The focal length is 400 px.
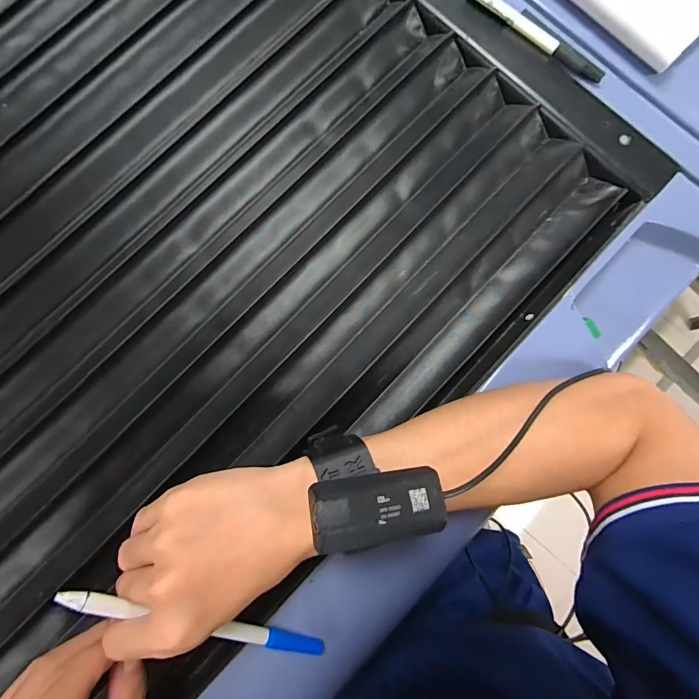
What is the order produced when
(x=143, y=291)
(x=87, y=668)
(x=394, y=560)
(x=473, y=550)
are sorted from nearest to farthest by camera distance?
1. (x=87, y=668)
2. (x=394, y=560)
3. (x=143, y=291)
4. (x=473, y=550)

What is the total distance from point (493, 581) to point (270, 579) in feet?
1.114

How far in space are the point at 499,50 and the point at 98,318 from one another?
401mm

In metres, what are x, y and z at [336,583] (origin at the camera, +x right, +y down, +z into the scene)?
(-0.009, 0.165, 0.283)

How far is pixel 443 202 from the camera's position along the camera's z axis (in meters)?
0.325

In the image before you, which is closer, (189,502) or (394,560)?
(189,502)

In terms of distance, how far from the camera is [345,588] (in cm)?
28.5

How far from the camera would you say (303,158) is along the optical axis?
354 millimetres

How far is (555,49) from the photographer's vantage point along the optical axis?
33.3 centimetres

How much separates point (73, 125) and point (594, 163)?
0.439 metres

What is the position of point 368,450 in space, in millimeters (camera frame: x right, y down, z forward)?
(12, 62, 244)

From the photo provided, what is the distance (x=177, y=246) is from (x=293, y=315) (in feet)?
0.357

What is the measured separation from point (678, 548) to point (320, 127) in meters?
0.375

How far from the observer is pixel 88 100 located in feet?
1.124

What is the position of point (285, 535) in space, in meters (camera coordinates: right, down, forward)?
(-0.036, 0.106, 0.228)

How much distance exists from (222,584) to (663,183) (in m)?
0.426

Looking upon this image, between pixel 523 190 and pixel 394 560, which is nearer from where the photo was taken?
pixel 394 560

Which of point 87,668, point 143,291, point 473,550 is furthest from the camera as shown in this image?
point 473,550

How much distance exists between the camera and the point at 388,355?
1.035ft

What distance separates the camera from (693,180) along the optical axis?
32.7 centimetres

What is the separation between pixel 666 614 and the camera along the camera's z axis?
0.598 ft

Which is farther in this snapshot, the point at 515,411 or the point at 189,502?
the point at 515,411

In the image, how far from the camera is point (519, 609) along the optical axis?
43.8cm
